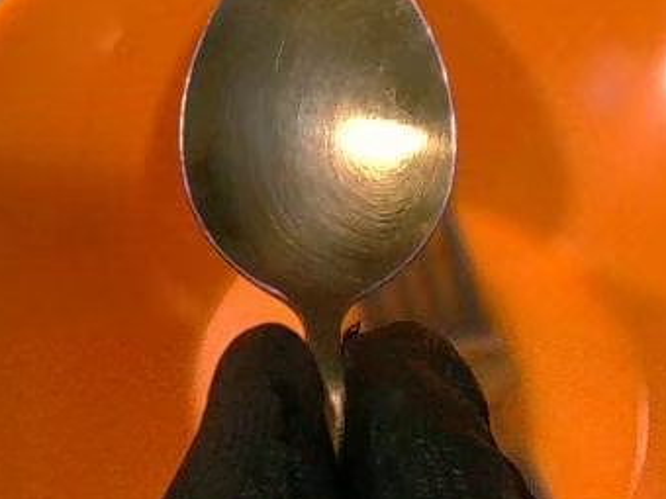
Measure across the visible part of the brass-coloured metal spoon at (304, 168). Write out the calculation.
True size ~ 4.1 cm
Edges: (182, 112), (433, 227)
Size in the image = sqrt((433 - 182)**2 + (227 - 112)**2) = 276 px
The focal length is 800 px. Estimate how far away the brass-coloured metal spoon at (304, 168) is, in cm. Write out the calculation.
Distance = focal length * true size / size in the image = 800 * 4.1 / 276 = 11.9 cm
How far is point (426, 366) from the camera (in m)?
0.083
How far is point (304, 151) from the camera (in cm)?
11.9
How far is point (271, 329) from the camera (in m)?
0.098
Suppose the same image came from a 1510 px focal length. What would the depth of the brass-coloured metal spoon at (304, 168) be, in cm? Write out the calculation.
Distance = focal length * true size / size in the image = 1510 * 4.1 / 276 = 22.4 cm
